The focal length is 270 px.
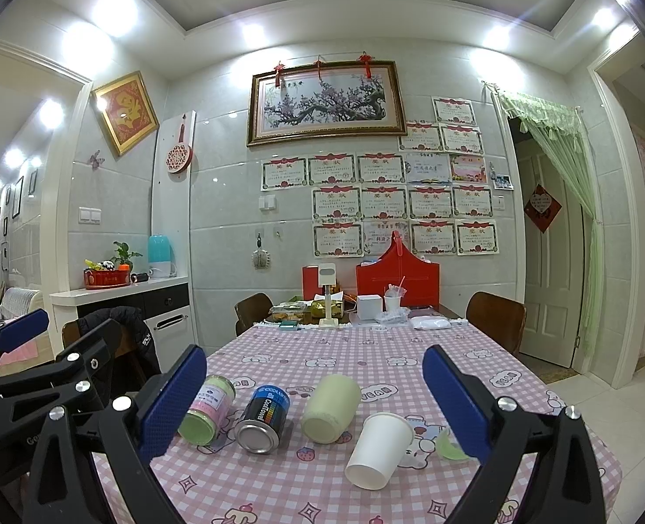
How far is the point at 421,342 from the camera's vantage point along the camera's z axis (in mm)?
764

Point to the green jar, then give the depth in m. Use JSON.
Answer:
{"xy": [207, 409], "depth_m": 0.328}

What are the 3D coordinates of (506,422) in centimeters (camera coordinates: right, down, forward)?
(5.5, 4.7, 5.6)

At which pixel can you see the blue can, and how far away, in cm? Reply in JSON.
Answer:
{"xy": [263, 418], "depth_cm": 31.5}

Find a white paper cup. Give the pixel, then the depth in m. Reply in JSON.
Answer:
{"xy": [379, 449], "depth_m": 0.252}

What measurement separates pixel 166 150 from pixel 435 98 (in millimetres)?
1855

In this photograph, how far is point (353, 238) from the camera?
1.485 m

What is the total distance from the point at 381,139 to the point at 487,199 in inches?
28.37

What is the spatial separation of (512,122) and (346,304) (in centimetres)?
188.4

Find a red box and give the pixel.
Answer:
(397, 282)

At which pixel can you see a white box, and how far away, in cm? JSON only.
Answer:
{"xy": [368, 307], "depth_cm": 106.7}

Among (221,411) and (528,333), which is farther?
(528,333)

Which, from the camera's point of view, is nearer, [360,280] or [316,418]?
[316,418]

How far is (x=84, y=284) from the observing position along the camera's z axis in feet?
3.194

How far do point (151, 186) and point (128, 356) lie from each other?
125.6cm

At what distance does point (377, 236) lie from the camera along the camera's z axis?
4.811ft

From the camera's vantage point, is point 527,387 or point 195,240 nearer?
point 527,387

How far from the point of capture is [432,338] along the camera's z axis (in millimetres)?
778

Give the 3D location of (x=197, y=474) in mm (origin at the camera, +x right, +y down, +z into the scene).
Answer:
(-162, 278, 245)

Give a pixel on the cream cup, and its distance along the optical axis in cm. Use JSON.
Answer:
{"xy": [331, 408], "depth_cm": 33.9}

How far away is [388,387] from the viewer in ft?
1.659

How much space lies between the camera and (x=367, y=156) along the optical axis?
57.28 inches

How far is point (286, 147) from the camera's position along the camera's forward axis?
151.9 centimetres
